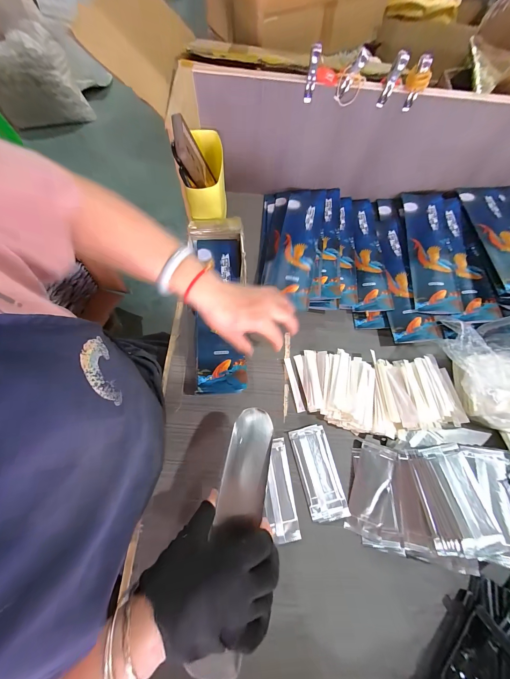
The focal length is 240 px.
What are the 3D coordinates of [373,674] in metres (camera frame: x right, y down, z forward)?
(0.144, 0.407, 0.297)

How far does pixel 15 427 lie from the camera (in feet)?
0.478

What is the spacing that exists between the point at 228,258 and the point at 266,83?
0.889ft

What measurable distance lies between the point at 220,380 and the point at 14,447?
252 mm

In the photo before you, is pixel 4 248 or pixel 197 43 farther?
pixel 197 43

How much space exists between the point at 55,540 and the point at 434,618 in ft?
1.492

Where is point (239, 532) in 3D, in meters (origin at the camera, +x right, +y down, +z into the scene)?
(-0.016, 0.203, 0.257)

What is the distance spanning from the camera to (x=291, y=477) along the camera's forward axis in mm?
364

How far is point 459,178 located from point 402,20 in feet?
4.900

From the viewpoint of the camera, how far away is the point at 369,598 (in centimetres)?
31.9

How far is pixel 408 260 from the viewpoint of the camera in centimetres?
47.5

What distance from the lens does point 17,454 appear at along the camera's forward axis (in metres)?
0.146

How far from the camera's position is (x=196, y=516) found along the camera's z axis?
27.1 cm

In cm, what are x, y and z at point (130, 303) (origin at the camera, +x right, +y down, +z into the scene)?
(-57.2, -16.8, 112.6)

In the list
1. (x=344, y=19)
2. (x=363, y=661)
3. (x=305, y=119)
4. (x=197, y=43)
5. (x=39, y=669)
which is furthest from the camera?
(x=344, y=19)

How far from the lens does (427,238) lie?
474mm

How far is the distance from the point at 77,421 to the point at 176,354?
25.1 centimetres

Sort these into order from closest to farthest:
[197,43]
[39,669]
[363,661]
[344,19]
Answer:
[39,669] → [363,661] → [197,43] → [344,19]

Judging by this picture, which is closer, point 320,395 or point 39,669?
point 39,669

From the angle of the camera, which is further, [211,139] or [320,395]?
[211,139]

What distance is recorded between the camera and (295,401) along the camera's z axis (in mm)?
404

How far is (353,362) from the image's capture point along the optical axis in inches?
16.14

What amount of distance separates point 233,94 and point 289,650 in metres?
0.802
